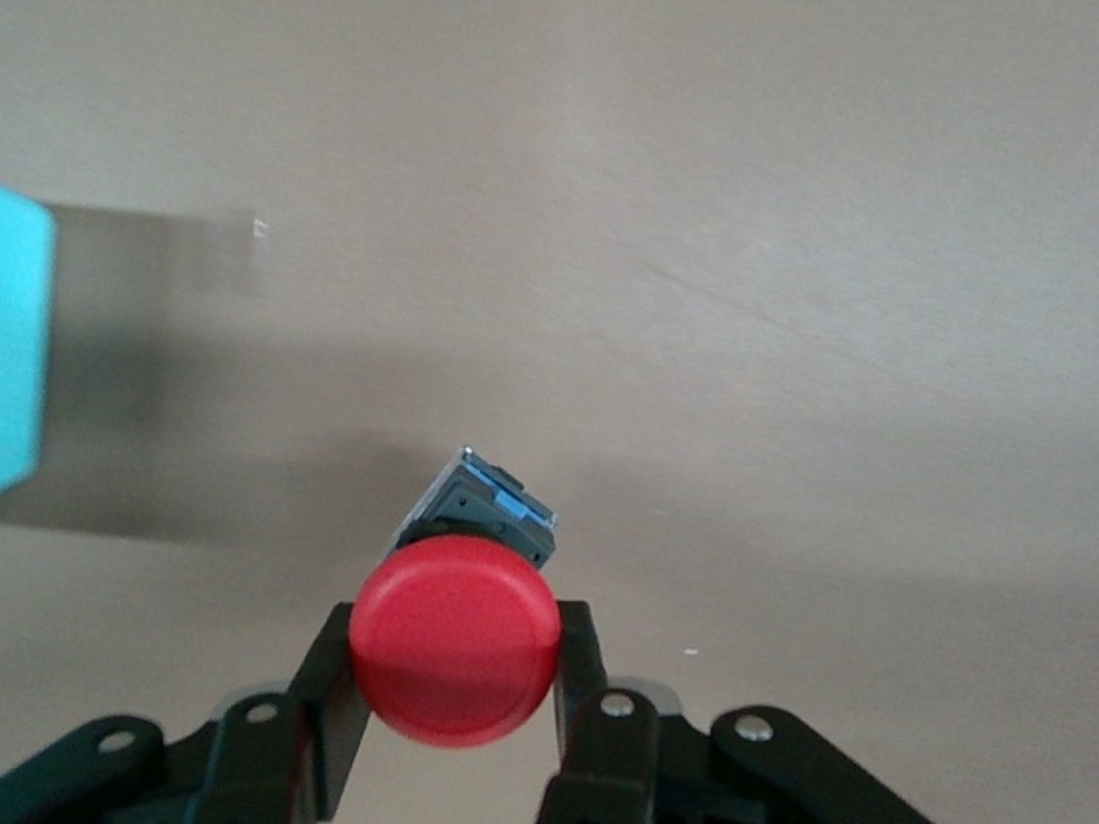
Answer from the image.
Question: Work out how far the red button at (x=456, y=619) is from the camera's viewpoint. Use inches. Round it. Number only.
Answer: 5

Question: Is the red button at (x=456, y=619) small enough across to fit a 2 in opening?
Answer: Yes.

